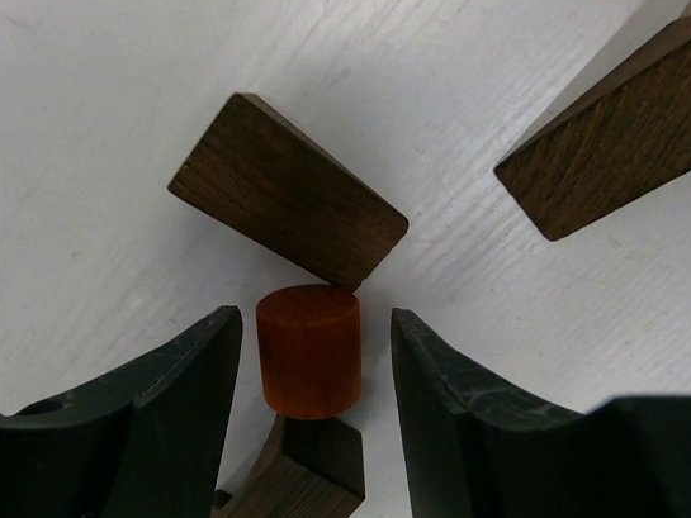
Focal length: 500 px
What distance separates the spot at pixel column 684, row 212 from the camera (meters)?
About 0.148 meters from the camera.

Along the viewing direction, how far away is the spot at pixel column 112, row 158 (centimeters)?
Depth: 14.2 centimeters.

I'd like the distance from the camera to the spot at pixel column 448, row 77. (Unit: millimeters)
136 millimeters.

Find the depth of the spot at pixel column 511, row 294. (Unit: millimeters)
Roughly 156 millimeters from the viewpoint.

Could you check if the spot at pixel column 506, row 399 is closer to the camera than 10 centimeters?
Yes

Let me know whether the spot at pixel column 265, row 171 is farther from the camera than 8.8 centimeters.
Yes

